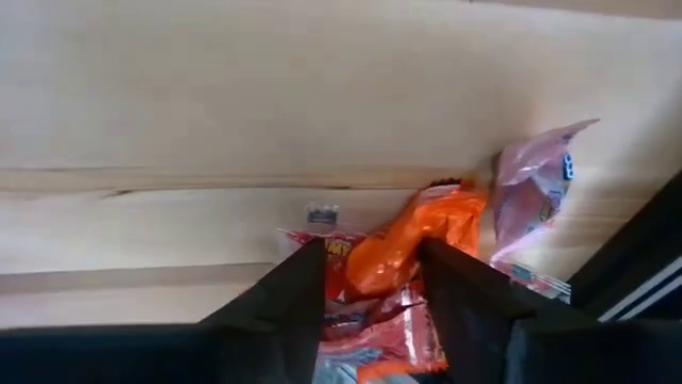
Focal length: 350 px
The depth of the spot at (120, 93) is 7.3 cm.
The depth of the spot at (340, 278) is 10.7 cm.
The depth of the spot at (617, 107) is 9.6 cm.
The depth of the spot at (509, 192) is 10.3 cm.
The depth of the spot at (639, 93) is 9.4 cm.
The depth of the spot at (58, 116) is 7.5 cm.
